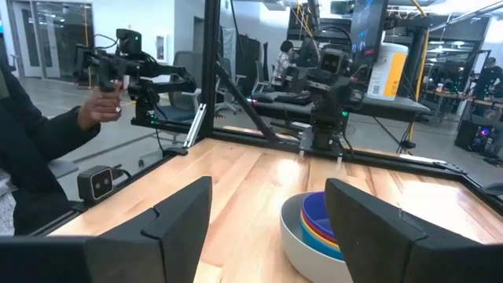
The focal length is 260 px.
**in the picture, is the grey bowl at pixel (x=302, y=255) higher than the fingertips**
no

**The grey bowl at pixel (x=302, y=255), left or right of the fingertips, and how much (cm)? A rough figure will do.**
right: 5

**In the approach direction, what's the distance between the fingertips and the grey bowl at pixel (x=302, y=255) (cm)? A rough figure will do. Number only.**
14

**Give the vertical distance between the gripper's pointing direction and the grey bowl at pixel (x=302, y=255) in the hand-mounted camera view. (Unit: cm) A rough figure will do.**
down: 17

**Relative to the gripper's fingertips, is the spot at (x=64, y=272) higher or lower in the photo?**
lower

